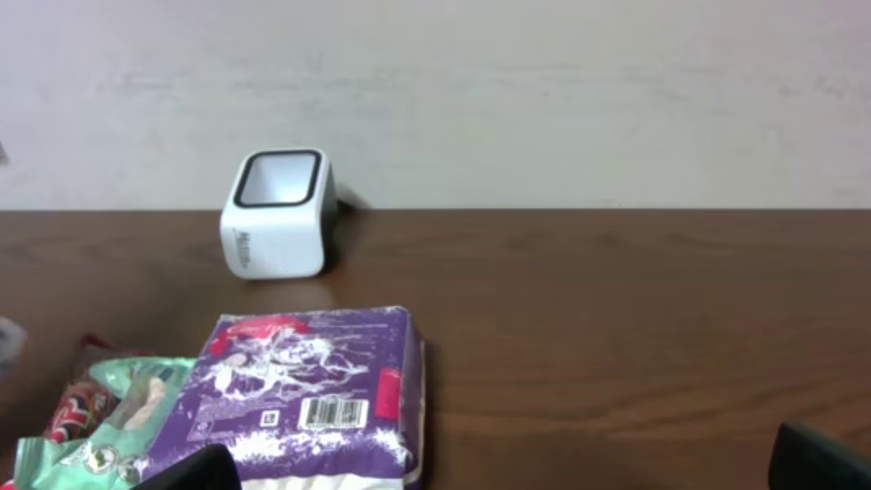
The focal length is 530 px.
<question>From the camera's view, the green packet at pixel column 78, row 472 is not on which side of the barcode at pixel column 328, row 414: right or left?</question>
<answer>right</answer>
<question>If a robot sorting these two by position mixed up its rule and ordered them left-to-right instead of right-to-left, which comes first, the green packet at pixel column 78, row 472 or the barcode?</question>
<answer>the green packet</answer>
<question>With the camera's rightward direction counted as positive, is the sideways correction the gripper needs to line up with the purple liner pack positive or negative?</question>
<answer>negative</answer>
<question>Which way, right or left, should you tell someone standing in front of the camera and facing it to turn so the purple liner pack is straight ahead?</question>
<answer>right</answer>
